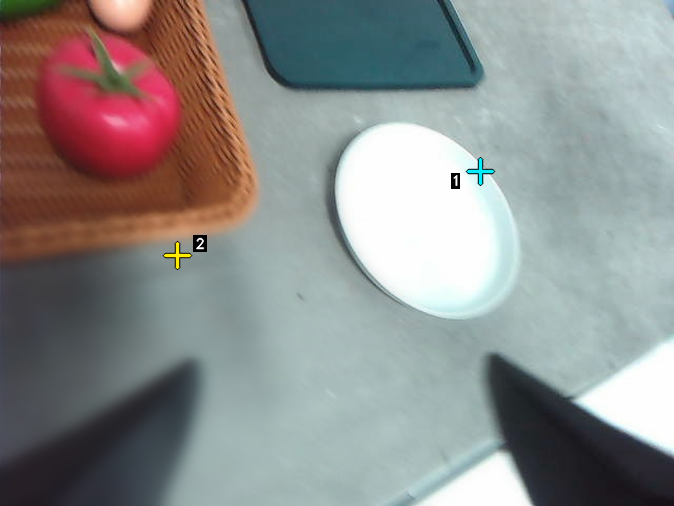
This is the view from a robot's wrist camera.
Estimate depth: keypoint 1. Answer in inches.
18.7 inches
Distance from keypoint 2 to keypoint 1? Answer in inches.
11.8 inches
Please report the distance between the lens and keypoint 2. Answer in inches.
13.1 inches
